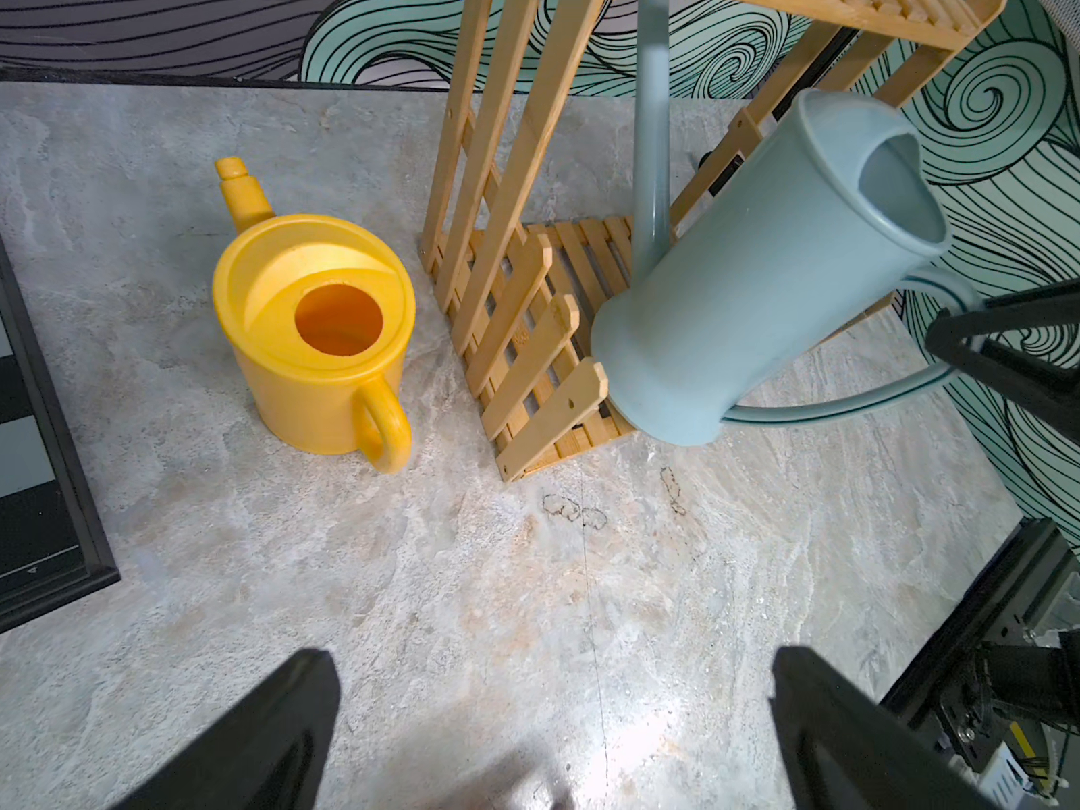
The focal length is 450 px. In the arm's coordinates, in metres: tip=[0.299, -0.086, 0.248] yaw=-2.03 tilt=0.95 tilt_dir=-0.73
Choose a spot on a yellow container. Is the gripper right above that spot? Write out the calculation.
Yellow container: pixel (315, 305)
Where the gripper would land: (427, 645)
Error right in the picture: about -0.088 m
Error up in the picture: about 0.157 m
Picture right, in the arm's axes = (cos(yaw), sin(yaw)) = (cos(-2.03), sin(-2.03)) = (-0.443, -0.896)
Picture up, in the arm's axes = (-sin(yaw), cos(yaw)) = (0.896, -0.443)
Move = error right * picture right + error up * picture up = -0.088 * (-0.443, -0.896) + 0.157 * (0.896, -0.443) = (0.180, 0.009) m
Goal = tip + move = (0.299, -0.086) + (0.180, 0.009) = (0.479, -0.077) m
Length of the move = sqrt(0.180^2 + 0.009^2) = 0.180 m
Lined up (within 0.02 m)? 0.180 >= 0.02, so no
